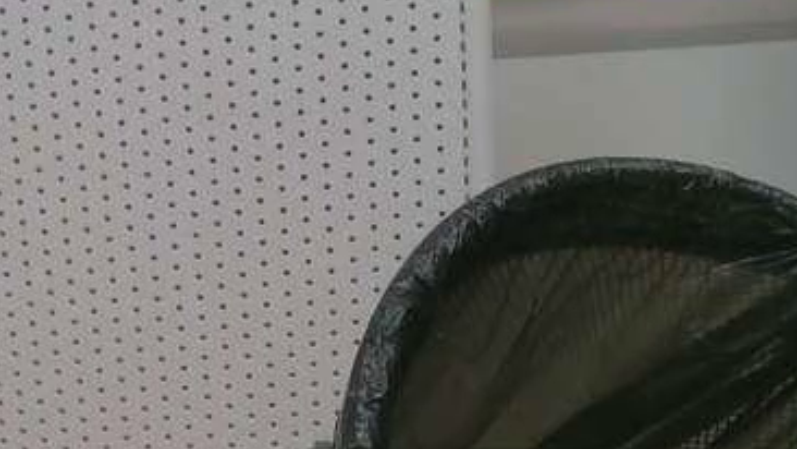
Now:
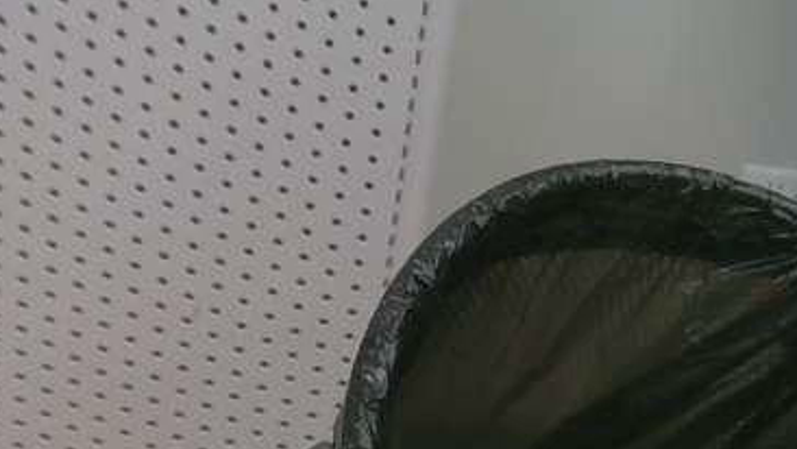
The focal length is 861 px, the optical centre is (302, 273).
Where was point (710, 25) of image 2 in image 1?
[744, 121]
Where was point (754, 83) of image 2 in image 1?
out of view
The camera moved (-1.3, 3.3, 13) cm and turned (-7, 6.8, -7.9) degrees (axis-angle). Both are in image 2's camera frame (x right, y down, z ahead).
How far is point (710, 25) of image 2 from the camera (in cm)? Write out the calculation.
Match in image 1: (744, 121)
Lens distortion: small
Corrected for the turn = (744, 121) rotated by (7, -6.8, 7.9) degrees = (654, 75)
Parallax in x = 654 - 710 = -56 px
Pixels from centre = 654 - 302 = 352 px
Depth = (focal length * move right - pixels from centre * move ahead) / parallax = (861 * (-1.3) - 352 * 13) / (-56) = (-1119.3 - 4576) / (-56) = -5695.3 / (-56) = 101.7 cm
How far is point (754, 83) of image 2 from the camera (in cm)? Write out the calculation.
Match in image 1: out of view, so can't triangulate
Estimated depth ~ 104.9 cm
